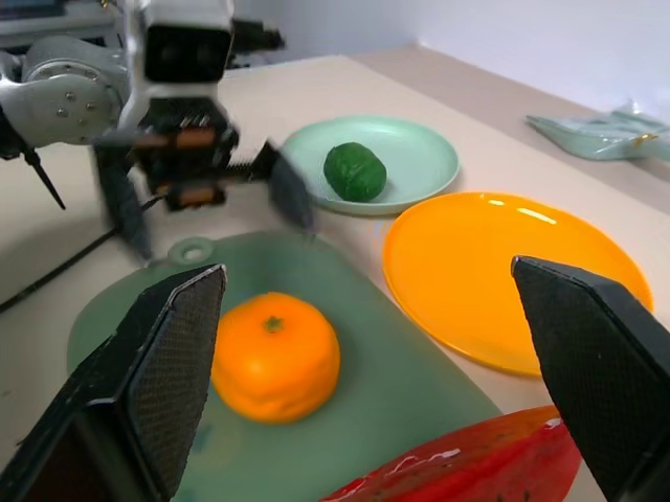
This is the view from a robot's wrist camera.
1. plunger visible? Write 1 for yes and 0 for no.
0
